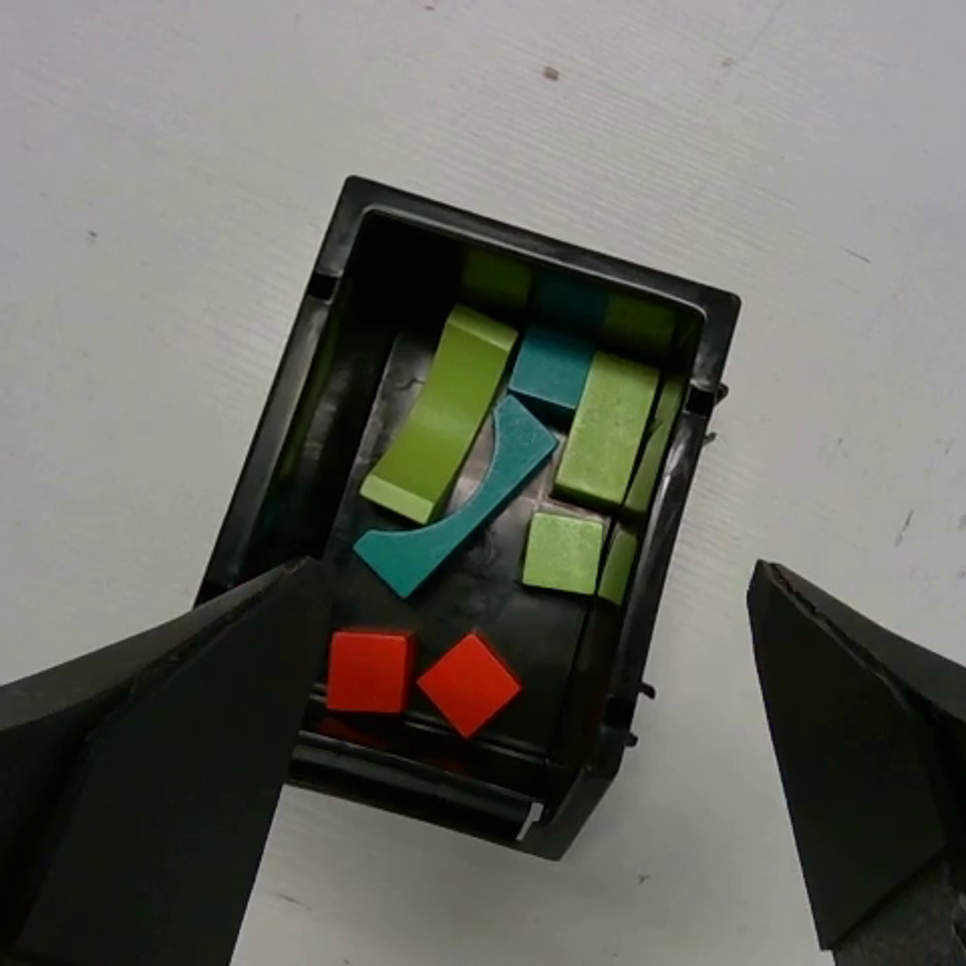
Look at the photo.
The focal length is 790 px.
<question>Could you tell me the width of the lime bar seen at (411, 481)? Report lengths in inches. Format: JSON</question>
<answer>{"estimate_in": 0.9}</answer>
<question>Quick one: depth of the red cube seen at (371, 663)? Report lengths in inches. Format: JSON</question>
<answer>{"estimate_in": 10.1}</answer>
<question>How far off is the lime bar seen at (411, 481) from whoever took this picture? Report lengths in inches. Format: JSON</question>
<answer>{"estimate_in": 10.5}</answer>
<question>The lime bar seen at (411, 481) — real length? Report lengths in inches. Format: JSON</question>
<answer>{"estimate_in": 2.9}</answer>
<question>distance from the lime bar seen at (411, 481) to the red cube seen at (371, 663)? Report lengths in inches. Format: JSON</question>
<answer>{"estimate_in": 2.4}</answer>
